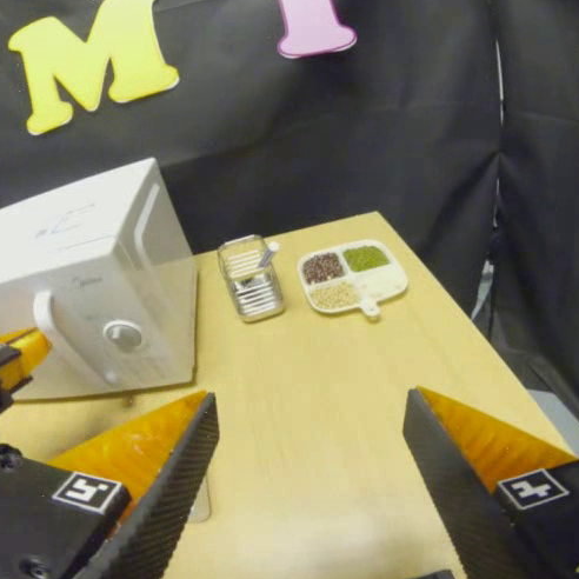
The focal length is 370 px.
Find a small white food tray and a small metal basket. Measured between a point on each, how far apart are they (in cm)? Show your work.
Small white food tray: at (341, 287), depth ≈ 58.4 cm
Small metal basket: at (252, 281), depth ≈ 56.3 cm
Gap across the image ≈ 13.9 cm
Depth gap = 58.4 − 56.3 = 2.1 cm
Distance = √(gap across the image² + depth gap²) = √(13.9² + 2.1²) = 14.1 cm
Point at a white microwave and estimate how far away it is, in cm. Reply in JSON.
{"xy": [70, 264], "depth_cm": 32.2}
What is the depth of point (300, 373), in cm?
46.1
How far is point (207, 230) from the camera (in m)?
0.86
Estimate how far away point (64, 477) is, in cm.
6.3
